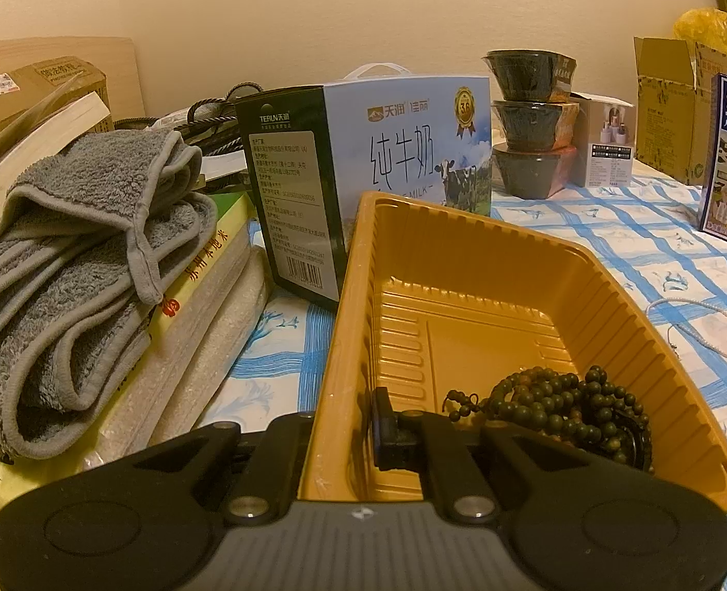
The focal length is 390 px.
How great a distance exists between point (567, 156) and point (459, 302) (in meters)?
0.485

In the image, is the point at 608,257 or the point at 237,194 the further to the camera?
the point at 608,257

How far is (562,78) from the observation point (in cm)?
51.9

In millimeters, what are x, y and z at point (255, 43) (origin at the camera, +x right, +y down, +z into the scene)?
(-340, -798, 990)

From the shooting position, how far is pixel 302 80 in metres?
1.070

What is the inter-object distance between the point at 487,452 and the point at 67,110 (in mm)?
353

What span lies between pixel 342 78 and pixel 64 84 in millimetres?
840

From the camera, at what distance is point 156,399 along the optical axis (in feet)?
0.630

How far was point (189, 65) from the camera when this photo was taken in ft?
3.307

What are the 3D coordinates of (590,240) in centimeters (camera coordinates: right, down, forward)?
(30.3, -7.5, 44.7)

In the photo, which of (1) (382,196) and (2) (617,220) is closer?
(1) (382,196)

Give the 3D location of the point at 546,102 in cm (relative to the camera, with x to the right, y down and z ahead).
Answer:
(30.2, -31.9, 52.4)

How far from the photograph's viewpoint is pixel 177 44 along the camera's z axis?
0.959 metres

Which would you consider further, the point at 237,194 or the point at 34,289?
the point at 237,194

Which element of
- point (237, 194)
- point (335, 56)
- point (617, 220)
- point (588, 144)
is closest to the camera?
point (237, 194)

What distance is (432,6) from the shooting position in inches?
37.15

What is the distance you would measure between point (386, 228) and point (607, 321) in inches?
7.41

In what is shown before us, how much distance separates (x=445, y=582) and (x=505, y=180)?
2.221 feet

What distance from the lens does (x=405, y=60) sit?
3.432 ft

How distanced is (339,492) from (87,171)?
212 mm

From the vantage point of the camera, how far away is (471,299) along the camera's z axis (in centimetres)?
32.0

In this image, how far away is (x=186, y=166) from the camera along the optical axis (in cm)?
25.9

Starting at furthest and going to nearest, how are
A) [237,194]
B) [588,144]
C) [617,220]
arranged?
[588,144] → [617,220] → [237,194]
